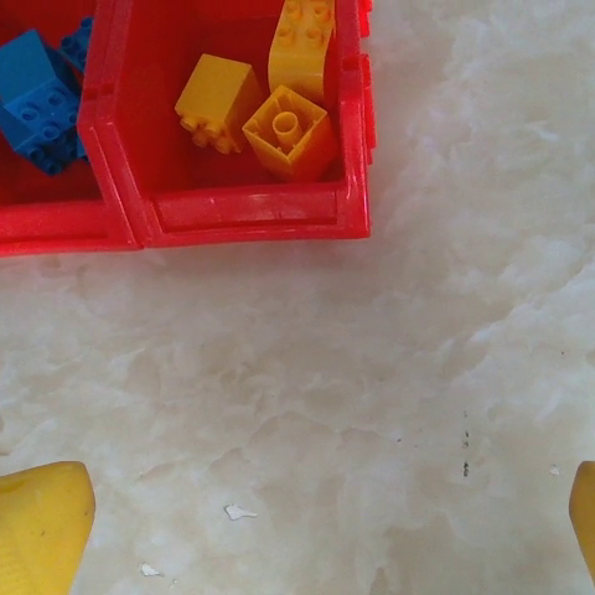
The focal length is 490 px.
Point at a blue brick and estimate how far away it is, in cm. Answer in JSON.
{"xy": [36, 86], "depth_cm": 24.8}
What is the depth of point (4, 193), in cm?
30.2
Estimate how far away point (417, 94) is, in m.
0.29
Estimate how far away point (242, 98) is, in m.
0.27
